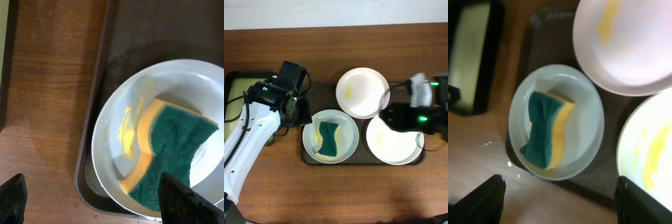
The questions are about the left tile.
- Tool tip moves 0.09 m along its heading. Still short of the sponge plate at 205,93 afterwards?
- yes
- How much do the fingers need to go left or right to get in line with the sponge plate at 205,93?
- 0.129 m right, roughly.
